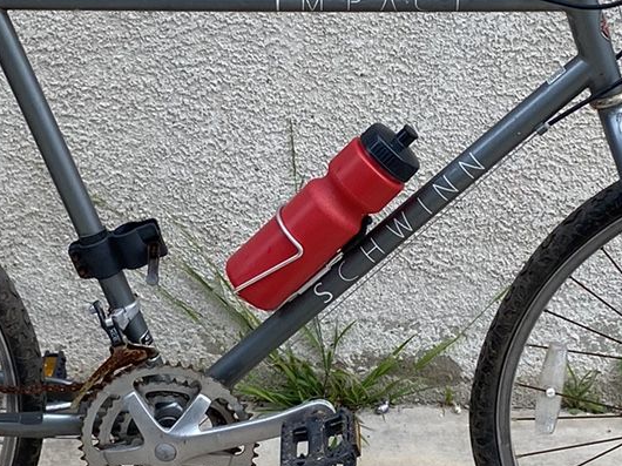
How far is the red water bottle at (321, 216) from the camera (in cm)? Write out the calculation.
Endpoints: (240, 298), (411, 128)
Real size ≈ 34.3 cm
Size in the image = √((411 − 240)² + (298 − 128)²) = 241 px
Focal length ≈ 1640 px
Depth = focal length × real size / size in the image = 1640 × 34.3 / 241 = 233.4 cm
